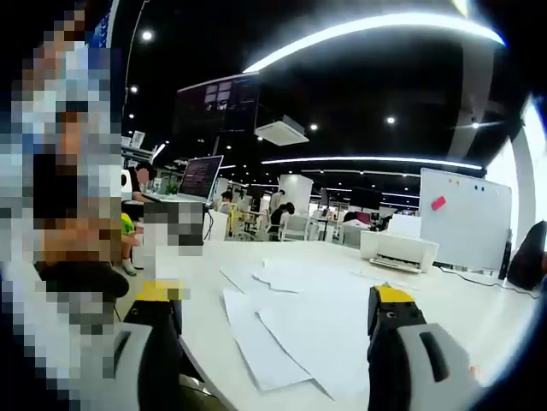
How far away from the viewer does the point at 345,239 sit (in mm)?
2552

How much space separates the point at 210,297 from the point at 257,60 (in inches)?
90.73

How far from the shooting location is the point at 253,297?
311 millimetres

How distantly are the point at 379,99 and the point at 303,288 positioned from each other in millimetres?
3192

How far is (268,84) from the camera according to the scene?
8.097ft

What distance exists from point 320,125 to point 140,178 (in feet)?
11.319

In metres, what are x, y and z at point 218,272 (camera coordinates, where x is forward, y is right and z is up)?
(0.397, -0.135, -0.156)

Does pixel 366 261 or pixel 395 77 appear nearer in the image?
pixel 366 261

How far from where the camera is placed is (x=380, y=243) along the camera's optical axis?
0.763m

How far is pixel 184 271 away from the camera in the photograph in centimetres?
34.9

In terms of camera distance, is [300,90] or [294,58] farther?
[300,90]

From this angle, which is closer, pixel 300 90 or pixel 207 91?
pixel 207 91

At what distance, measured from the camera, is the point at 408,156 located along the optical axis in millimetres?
3496

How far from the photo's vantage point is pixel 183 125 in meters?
0.906

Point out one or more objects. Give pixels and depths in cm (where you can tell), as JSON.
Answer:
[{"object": "whiteboard", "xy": [466, 218]}, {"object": "open laptop", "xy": [201, 177], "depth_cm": 87.8}, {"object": "table", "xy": [479, 312]}, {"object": "white printer", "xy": [399, 250], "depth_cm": 70.5}]

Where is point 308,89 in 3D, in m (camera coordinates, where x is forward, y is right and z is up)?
(2.463, 0.565, 1.942)

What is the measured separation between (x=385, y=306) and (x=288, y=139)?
402.8 cm

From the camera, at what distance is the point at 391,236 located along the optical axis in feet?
2.352
